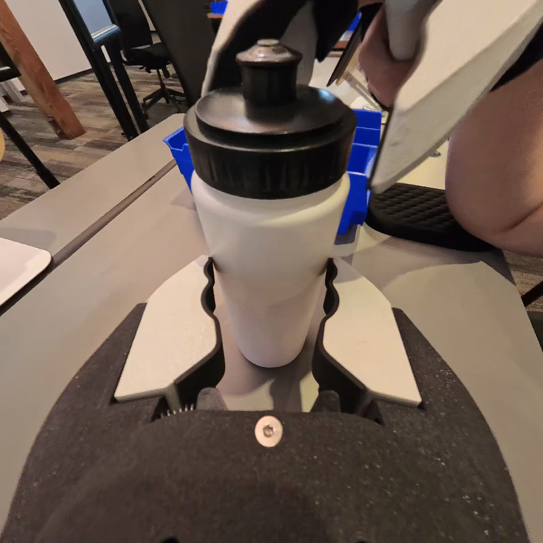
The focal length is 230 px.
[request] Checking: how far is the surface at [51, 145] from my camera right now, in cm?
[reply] 223.8 centimetres
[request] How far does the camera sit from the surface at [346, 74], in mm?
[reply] 668 millimetres
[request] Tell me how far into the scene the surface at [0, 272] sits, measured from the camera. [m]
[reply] 0.301 metres
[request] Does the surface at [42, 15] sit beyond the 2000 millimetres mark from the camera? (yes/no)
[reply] yes
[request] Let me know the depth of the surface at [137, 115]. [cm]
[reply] 209.3 centimetres
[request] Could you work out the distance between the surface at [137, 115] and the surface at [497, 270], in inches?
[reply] 108.5 inches
